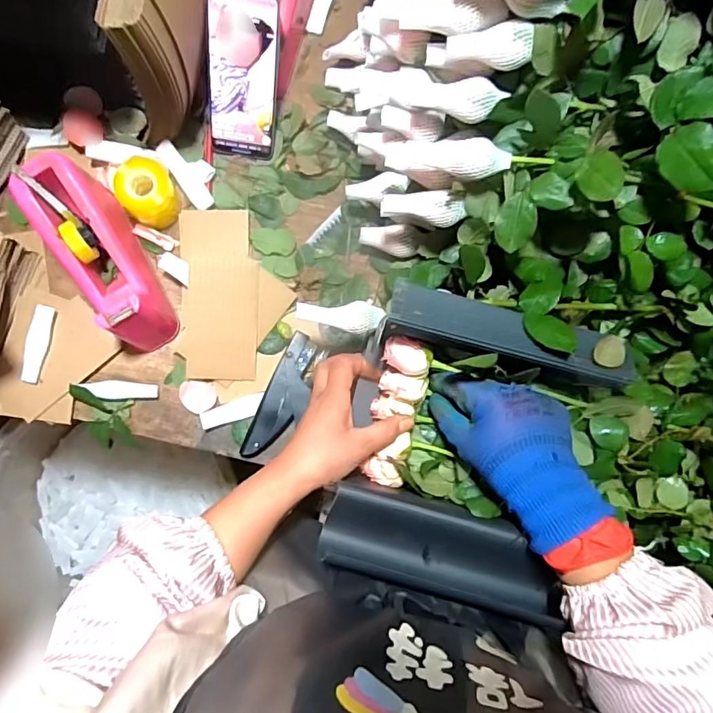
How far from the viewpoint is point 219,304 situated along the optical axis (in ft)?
1.846

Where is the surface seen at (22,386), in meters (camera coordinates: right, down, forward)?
(-0.382, 0.034, 0.530)

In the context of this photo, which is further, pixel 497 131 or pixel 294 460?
pixel 497 131

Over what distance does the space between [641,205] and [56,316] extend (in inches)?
23.54

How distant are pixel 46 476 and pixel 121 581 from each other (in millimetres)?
922

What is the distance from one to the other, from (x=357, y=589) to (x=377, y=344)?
228 millimetres

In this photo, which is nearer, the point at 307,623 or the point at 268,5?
the point at 307,623

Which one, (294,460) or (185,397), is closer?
(294,460)

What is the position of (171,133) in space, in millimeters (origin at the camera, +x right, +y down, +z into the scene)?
(-207, -246, 543)

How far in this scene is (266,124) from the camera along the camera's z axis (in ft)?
1.869

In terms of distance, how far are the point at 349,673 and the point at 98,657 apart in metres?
0.177

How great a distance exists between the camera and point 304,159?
1.975ft

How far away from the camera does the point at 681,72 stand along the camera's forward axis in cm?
42.4

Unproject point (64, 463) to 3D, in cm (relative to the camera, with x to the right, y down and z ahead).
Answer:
(-67.4, 24.6, 107.5)

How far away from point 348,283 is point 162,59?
11.32 inches

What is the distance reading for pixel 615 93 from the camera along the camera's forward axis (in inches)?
17.79

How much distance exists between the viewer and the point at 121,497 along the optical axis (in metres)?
1.073

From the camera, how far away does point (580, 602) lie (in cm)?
36.4

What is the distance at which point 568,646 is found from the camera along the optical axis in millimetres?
367

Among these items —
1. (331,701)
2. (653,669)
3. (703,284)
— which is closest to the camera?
(331,701)

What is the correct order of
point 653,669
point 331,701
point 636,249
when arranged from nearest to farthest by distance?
point 331,701
point 653,669
point 636,249

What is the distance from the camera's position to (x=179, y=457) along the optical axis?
3.526 ft

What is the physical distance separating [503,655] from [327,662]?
0.114 m
